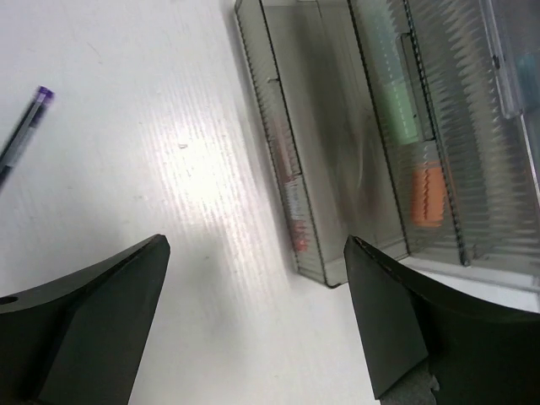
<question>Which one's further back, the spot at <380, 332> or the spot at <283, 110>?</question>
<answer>spot at <283, 110></answer>
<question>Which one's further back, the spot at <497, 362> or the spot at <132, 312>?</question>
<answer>spot at <132, 312></answer>
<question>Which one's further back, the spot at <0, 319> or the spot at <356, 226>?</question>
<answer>spot at <356, 226></answer>
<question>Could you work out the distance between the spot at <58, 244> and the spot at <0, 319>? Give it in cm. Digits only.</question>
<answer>19.4</answer>
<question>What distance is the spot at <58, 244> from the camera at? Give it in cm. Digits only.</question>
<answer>22.8</answer>
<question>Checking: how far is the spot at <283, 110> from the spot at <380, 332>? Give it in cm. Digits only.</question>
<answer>17.3</answer>
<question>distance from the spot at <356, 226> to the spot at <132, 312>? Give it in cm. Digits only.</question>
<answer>23.4</answer>
